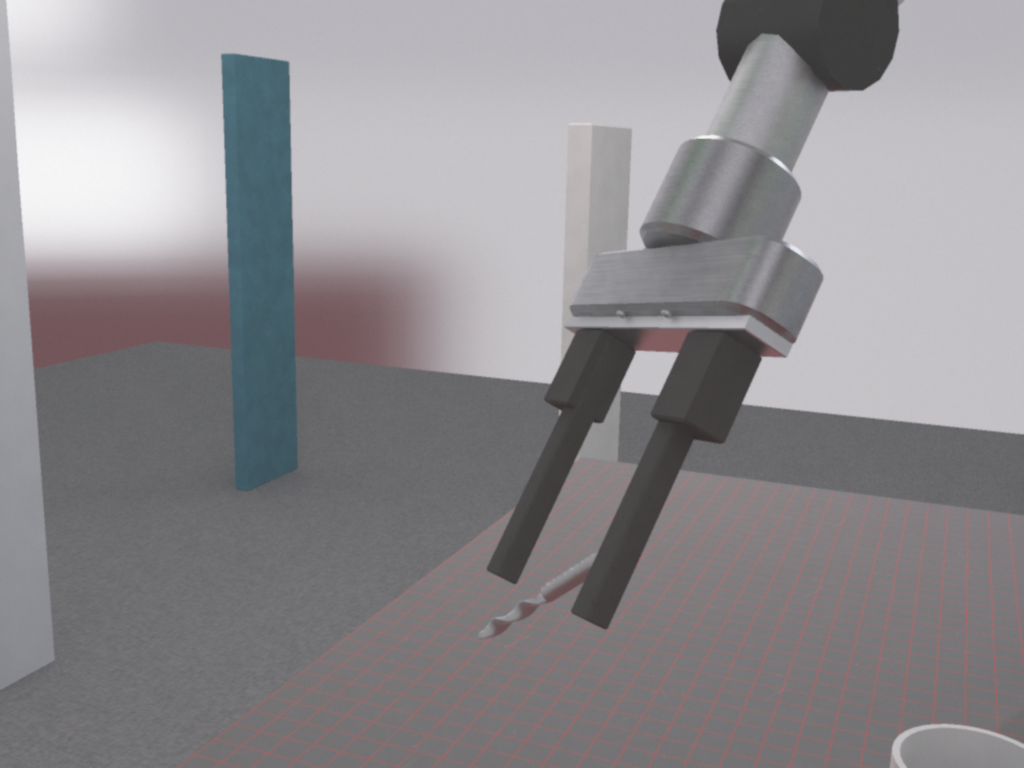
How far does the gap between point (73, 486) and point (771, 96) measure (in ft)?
12.034

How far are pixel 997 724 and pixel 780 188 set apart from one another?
39.7 centimetres

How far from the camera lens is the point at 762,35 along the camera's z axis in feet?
1.506

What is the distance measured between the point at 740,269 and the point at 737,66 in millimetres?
132

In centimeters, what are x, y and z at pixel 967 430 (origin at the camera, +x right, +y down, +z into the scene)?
(198.5, 20.3, 474.6)

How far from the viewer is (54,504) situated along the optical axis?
352.6 centimetres

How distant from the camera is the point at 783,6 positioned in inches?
17.73

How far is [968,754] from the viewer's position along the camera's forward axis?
1.609ft

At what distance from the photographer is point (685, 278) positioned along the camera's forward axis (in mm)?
422

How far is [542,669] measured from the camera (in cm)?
70.5

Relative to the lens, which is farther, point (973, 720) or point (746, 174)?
point (973, 720)

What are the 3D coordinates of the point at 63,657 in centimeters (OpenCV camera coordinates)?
(-102.5, 62.5, 248.8)

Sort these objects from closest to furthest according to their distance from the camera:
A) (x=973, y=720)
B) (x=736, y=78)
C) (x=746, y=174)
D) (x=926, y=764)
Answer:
(x=746, y=174) → (x=736, y=78) → (x=926, y=764) → (x=973, y=720)

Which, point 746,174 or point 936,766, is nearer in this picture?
point 746,174

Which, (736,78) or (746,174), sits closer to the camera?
(746,174)

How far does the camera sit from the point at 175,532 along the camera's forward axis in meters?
3.298

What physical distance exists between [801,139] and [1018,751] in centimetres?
28.2

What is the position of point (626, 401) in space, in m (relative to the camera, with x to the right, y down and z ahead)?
(0.542, 0.083, 5.153)

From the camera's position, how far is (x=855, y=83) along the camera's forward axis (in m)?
0.455

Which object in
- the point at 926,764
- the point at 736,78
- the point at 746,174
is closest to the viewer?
the point at 746,174

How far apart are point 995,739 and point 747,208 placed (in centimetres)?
26.3

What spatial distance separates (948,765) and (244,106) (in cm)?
332.6

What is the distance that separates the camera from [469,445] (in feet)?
14.214
